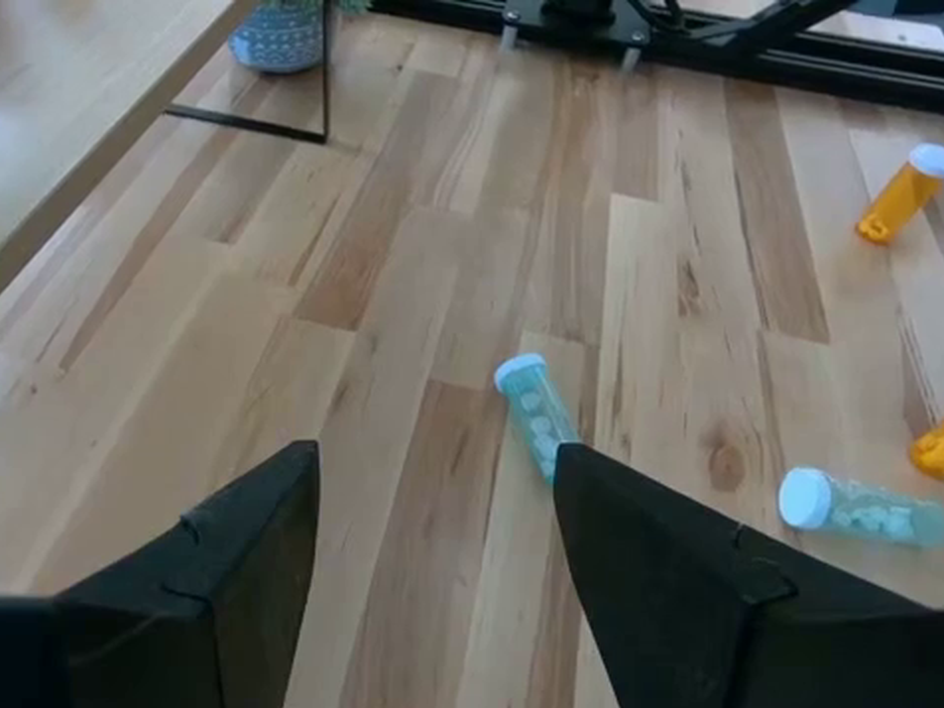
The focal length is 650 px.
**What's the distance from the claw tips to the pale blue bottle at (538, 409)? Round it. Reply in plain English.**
Distance from the fingertips to the pale blue bottle at (538, 409): 21 centimetres.

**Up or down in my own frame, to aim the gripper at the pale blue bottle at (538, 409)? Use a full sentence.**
Shift down.

